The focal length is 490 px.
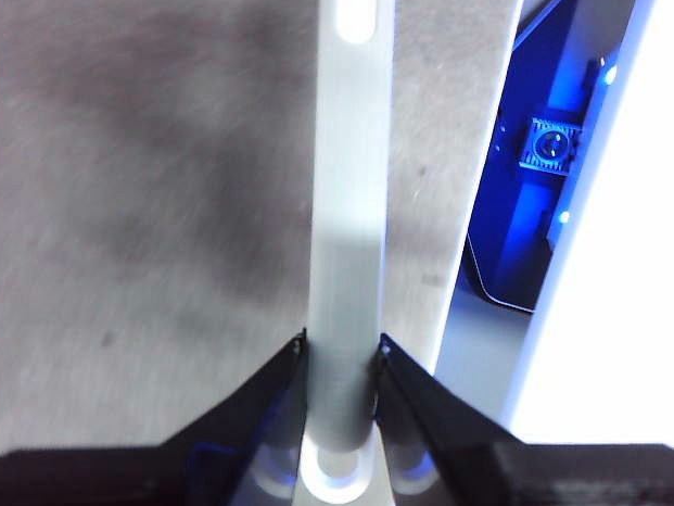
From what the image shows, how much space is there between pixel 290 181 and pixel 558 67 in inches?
28.06

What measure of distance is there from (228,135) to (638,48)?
16.6 centimetres

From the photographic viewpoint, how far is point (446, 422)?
85 mm

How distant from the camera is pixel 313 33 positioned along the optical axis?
200 mm

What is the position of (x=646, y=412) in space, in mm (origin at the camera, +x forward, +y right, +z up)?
(210, 132, -68)

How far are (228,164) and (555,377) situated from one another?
0.170 meters

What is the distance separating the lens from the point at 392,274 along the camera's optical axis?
0.211m

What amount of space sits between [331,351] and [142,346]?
0.506 ft

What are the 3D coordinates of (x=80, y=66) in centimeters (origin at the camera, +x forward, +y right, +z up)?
(22.0, -11.3, 8.2)

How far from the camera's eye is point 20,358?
25.1cm

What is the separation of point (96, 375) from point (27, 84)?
140 millimetres

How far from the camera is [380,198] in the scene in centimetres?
11.2

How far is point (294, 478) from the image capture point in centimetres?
11.5

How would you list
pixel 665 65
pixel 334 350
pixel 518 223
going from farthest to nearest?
pixel 518 223
pixel 665 65
pixel 334 350

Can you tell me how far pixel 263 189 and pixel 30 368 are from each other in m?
0.153

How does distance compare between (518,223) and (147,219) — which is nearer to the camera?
(147,219)

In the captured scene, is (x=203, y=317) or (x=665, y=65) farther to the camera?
(x=203, y=317)

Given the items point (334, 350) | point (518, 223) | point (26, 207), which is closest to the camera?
point (334, 350)

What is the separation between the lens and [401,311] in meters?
0.212

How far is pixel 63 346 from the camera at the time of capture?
0.245 meters

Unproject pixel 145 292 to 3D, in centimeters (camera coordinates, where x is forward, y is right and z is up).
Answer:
(23.2, -8.9, -1.9)

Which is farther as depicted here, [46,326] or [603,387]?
[46,326]

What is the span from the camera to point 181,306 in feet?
0.756
